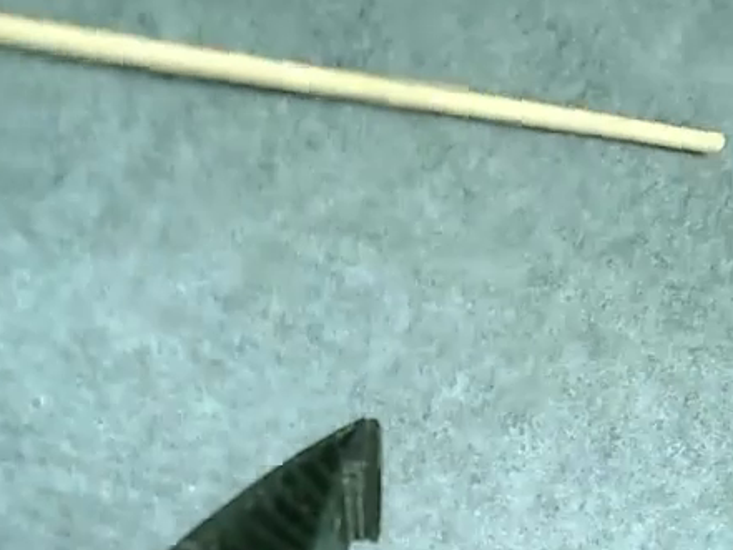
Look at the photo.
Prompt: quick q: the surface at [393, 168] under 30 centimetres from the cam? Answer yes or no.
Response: yes

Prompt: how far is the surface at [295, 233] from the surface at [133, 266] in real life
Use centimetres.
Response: It's about 3.8 centimetres.

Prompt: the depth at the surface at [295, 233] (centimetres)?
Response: 18.9 centimetres, roughly.

